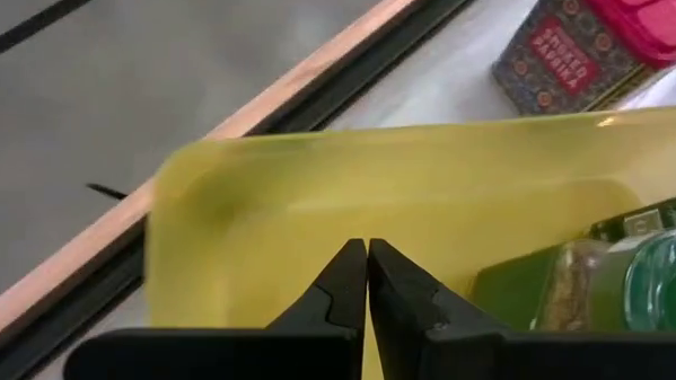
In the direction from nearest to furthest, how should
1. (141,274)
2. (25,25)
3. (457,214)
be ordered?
(141,274), (457,214), (25,25)

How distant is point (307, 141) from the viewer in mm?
143

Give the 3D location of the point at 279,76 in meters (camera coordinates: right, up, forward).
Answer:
(-0.196, 0.380, 1.220)

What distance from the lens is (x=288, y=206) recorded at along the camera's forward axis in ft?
0.647

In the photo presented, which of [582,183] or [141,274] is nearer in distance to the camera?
[141,274]

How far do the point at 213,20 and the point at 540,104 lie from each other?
52.25 inches

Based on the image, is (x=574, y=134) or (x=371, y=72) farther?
(x=371, y=72)

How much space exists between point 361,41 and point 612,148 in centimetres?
14.9

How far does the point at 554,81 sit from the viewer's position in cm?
19.2

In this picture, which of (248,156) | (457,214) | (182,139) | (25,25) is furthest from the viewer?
(25,25)

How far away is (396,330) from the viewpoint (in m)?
0.073

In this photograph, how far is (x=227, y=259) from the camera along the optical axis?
0.189 m

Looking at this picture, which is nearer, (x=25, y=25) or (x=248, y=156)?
(x=248, y=156)

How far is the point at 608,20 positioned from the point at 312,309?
0.174 m

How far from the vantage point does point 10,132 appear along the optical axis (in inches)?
44.50

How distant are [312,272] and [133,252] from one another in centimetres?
9.1

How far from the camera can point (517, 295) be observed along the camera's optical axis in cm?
14.0

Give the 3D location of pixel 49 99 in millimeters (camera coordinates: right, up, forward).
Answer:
(-938, 293, 1168)

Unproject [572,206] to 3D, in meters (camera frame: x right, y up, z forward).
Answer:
(0.135, -0.010, 0.210)

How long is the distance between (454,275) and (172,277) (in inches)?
5.45

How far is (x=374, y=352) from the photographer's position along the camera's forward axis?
18.4 centimetres

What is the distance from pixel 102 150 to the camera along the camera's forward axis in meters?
1.119
